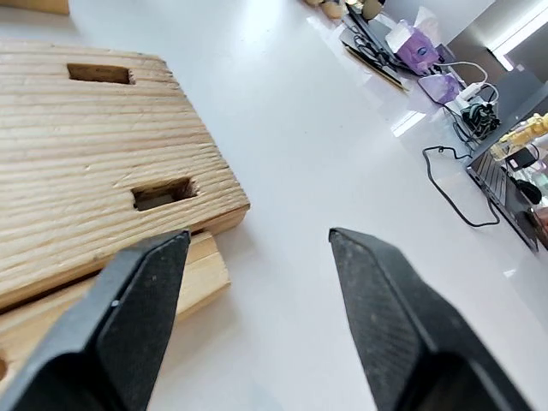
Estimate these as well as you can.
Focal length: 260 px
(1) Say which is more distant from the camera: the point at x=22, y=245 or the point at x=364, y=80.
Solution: the point at x=364, y=80
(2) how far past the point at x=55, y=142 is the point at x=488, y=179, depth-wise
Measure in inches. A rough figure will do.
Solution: 18 inches
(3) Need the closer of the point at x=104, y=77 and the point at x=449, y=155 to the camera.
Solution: the point at x=104, y=77
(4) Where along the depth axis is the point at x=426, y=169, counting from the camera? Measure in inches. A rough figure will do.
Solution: 18 inches
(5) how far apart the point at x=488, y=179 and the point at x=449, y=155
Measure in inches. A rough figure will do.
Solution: 4 inches
